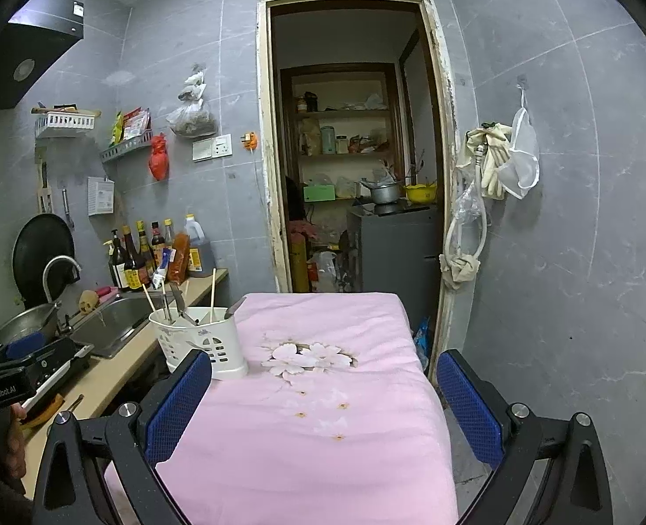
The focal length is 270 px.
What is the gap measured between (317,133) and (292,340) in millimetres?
1964

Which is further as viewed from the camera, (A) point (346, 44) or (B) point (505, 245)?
(A) point (346, 44)

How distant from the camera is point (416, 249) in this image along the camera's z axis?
1.405 metres

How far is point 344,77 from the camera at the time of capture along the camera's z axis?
1.920 m

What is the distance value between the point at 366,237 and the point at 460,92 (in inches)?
33.30

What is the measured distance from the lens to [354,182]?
2.205m

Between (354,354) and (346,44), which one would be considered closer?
(354,354)

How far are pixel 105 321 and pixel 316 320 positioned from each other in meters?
0.812

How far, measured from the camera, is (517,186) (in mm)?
587

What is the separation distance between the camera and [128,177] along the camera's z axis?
3.149ft

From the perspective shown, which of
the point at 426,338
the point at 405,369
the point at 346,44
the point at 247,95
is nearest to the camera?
the point at 405,369

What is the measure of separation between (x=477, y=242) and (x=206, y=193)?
1.085 m

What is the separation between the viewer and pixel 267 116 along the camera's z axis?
89.7 cm

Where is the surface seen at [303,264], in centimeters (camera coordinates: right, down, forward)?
(-13.9, 1.1, 196.6)

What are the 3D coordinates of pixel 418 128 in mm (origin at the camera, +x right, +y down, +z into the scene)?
(674, -961, 1671)

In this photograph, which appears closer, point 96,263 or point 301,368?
point 301,368

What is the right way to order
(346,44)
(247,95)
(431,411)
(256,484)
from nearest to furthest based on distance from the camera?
(256,484) < (431,411) < (247,95) < (346,44)

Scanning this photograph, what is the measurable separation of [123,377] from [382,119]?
7.903 ft

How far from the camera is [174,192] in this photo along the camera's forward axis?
3.220ft

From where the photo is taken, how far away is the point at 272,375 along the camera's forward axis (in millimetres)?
455

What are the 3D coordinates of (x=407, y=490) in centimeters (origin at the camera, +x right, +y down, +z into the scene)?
(10.1, 26.6, 22.1)

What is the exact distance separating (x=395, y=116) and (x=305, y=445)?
2241 mm

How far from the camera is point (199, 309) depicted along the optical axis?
0.481 meters
